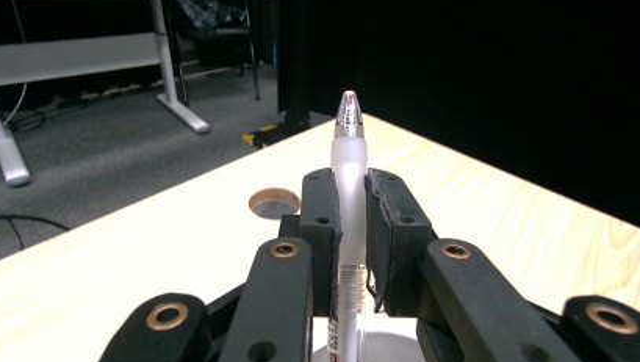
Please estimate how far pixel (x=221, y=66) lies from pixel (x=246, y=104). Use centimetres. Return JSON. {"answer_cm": 64.1}
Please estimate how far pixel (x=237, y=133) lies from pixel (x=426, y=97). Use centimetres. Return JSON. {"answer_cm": 106.8}
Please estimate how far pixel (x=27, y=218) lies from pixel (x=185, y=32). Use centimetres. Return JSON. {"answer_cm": 119.6}
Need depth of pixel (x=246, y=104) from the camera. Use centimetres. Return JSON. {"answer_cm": 211.3}
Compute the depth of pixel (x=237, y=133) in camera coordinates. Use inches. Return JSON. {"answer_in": 70.3}
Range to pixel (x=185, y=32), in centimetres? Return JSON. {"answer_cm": 184.6}
